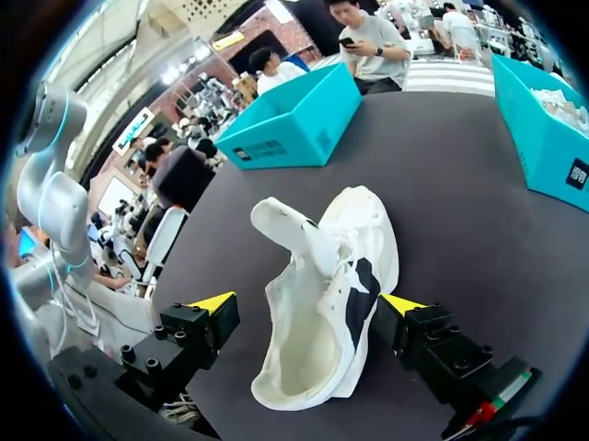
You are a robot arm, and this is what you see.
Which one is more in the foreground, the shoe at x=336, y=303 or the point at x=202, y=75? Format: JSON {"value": "shoe at x=336, y=303"}
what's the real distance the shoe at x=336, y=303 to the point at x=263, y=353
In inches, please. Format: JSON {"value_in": 8.0}
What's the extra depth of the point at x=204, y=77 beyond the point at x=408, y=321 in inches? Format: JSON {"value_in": 104.5}
